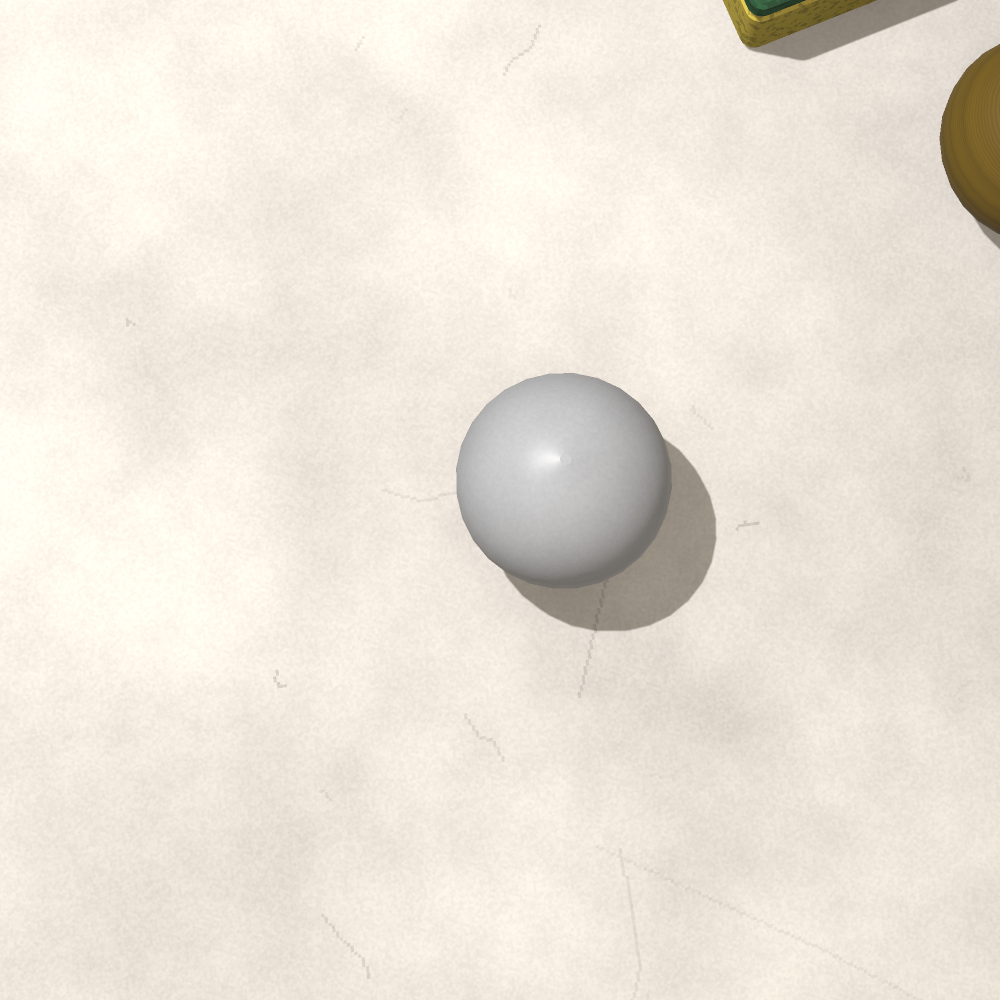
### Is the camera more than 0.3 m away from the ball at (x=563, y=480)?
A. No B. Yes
B. Yes

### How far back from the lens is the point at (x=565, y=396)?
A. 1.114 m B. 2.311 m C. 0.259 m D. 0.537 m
D. 0.537 m

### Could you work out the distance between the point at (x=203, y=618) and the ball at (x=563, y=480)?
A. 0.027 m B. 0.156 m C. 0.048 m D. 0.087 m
D. 0.087 m

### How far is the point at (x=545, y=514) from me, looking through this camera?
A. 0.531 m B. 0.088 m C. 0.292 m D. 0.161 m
A. 0.531 m

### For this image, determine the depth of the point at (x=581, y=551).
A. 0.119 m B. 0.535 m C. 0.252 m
B. 0.535 m

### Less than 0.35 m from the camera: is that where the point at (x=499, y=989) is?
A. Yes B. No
B. No

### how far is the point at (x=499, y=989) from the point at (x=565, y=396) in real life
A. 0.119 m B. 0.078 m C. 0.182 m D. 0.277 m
A. 0.119 m

